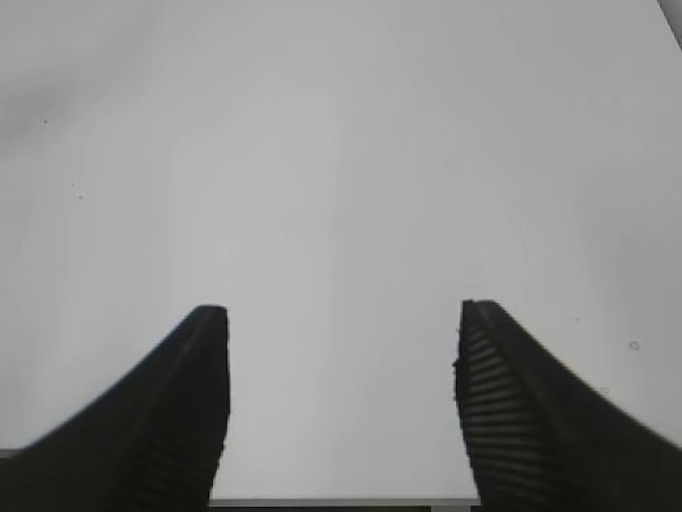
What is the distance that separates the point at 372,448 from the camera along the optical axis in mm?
348

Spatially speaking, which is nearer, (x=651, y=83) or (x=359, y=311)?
(x=359, y=311)

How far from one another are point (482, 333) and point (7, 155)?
433 mm

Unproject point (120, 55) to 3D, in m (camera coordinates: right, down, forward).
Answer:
(-0.176, -0.161, 0.508)

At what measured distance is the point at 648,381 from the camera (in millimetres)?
376

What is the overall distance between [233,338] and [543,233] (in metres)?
0.216

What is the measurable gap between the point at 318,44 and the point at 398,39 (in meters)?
0.069

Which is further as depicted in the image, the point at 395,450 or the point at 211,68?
the point at 211,68

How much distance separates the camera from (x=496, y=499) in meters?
0.102

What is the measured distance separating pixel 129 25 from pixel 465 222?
32.6 centimetres

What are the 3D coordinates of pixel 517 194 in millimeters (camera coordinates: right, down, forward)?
(125, -44, 448)

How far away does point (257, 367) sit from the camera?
370mm

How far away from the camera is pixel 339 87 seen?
50.0 centimetres

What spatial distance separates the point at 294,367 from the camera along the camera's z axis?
0.371m

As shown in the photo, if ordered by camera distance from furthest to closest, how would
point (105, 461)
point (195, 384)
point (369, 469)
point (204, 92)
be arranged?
point (204, 92)
point (369, 469)
point (195, 384)
point (105, 461)

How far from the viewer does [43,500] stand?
66 millimetres

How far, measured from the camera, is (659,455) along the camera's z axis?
73mm

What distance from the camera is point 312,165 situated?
45.5cm

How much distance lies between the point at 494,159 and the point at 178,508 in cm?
41.1

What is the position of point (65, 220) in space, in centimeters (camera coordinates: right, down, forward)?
(-17.8, -2.4, 41.9)

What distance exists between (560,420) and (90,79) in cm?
49.1

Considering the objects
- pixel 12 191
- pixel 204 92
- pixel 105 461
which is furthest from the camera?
pixel 204 92
